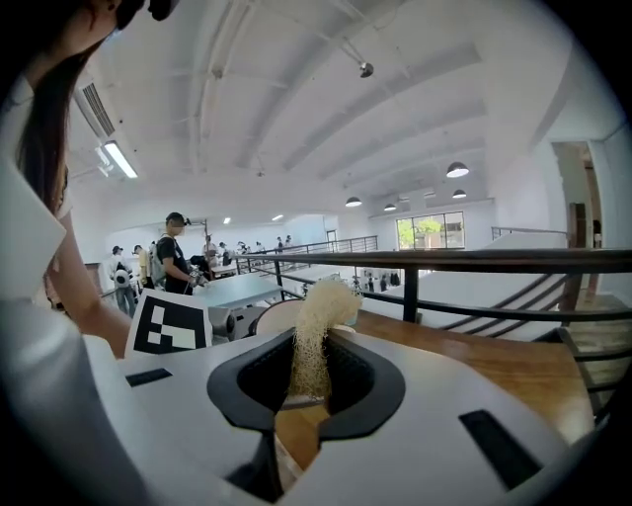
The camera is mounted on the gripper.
distance from camera to the point at (363, 363)? (Unit: meters) Reply in plain English. -> I'd estimate 0.06m.
Is the point at (405, 128) at less than 1m from the camera? (yes/no) -> No.
Depth of the point at (328, 147) from the viewer? (Unit: meters) Reply in plain English. -> The depth is 3.22m.
what is the distance from camera to the point at (330, 237) minus the distance to the point at (245, 143)
(Unit: meters) Reply in plain English. -> Something like 2.95m.
Which has more distance from the camera: the point at (388, 356) or the point at (202, 197)? Reply in plain English. -> Looks like the point at (202, 197).
I need the actual distance from the point at (202, 197) to the point at (328, 147), not the on-screen one. (Unit: meters) Reply in plain English. -> That's roughly 3.34m.
Please compute the straight-line distance between the point at (388, 356) and the point at (245, 143). (Unit: meters) Reply in plain English. -> Somewhere around 3.73m.
